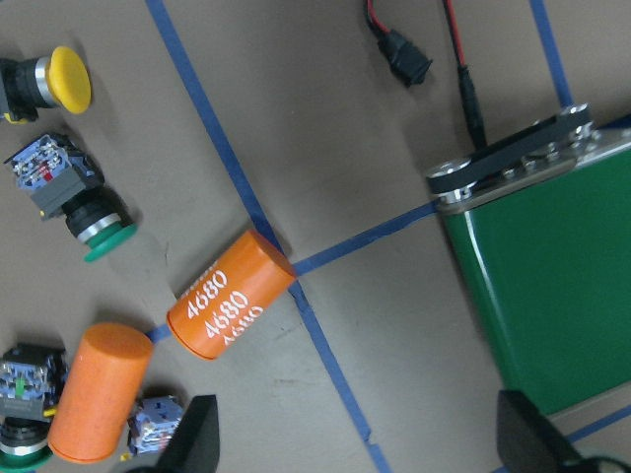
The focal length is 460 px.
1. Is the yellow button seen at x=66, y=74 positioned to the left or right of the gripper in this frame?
Confirmed: left.
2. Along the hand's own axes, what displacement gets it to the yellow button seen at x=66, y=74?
The gripper should go 16.2 cm left, 14.1 cm up and 12.4 cm forward.
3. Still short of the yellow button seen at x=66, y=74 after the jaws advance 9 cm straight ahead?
yes
